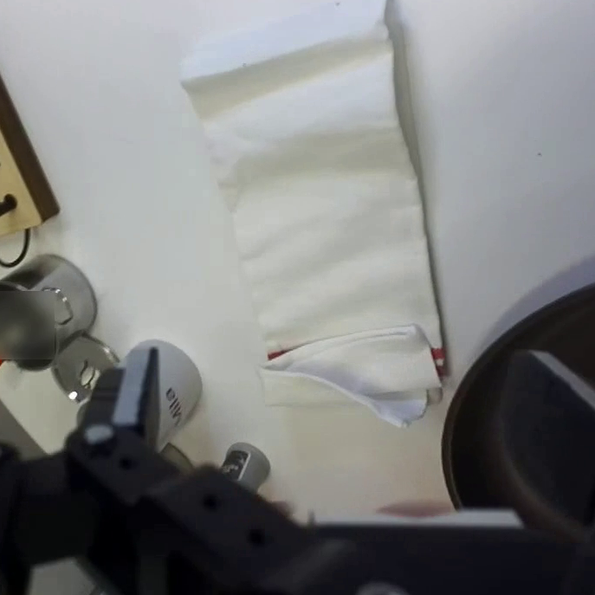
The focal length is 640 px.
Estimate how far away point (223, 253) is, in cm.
52.9
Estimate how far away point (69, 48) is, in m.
0.504
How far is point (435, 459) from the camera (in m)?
0.533
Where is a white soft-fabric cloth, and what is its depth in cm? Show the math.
Location: (288, 82)
Endpoints: (235, 231), (421, 203)
Span in the image = √((421 − 235)² + (231 − 203)²) = 188 px
Actual span ≈ 14.1 cm
Depth = focal length × actual span / span in the image = 640 × 14.1 / 188 = 48.0 cm
